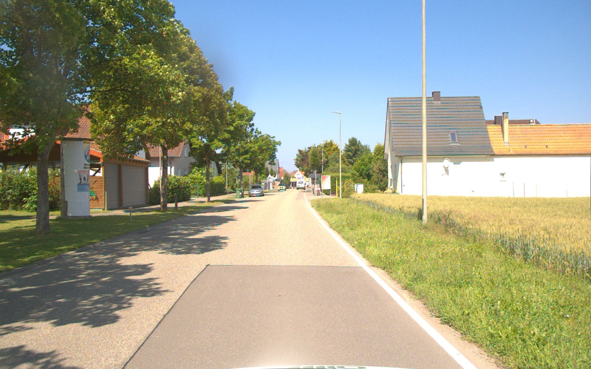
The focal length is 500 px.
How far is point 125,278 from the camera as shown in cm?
813

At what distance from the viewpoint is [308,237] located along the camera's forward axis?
13976mm

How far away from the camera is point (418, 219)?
59.9ft

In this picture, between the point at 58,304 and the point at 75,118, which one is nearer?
the point at 58,304

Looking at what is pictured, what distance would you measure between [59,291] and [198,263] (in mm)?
2757

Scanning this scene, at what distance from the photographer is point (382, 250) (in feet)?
33.3

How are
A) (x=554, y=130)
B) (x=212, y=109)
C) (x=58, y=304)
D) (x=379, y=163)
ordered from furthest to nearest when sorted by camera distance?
(x=379, y=163), (x=554, y=130), (x=212, y=109), (x=58, y=304)

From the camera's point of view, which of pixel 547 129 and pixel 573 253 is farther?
pixel 547 129

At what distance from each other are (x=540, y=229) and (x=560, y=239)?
117cm

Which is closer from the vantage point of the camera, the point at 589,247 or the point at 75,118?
the point at 589,247

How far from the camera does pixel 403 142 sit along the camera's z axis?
4861 centimetres

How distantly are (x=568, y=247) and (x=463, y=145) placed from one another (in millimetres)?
41556

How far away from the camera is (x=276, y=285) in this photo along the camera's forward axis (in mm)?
7448

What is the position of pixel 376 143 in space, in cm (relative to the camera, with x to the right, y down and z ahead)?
(937, -443, 6107)

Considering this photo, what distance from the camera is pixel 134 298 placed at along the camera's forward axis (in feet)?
21.7

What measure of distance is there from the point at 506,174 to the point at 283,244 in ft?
134

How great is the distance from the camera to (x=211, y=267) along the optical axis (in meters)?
8.93

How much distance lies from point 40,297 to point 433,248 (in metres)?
7.15

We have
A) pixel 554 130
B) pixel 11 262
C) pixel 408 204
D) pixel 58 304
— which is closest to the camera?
pixel 58 304

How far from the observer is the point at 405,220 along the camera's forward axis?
705 inches

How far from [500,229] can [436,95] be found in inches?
1657

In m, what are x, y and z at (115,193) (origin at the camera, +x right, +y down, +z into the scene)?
(-11.47, 0.72, 30.87)

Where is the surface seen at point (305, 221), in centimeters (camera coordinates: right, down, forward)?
(21, 153, 1977)
